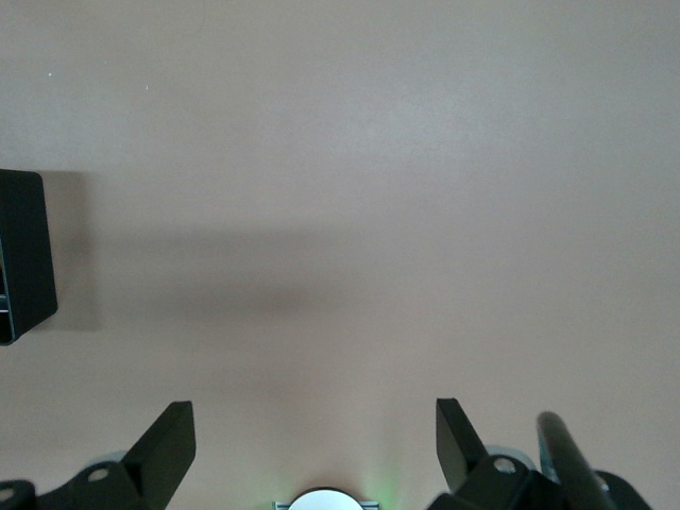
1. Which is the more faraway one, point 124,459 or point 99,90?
point 99,90
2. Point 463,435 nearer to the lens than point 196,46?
yes
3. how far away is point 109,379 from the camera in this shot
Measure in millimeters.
689 mm
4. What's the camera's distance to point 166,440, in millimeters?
125 mm
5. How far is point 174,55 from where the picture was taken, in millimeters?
582 mm
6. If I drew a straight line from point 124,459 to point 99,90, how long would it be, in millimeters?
634 mm
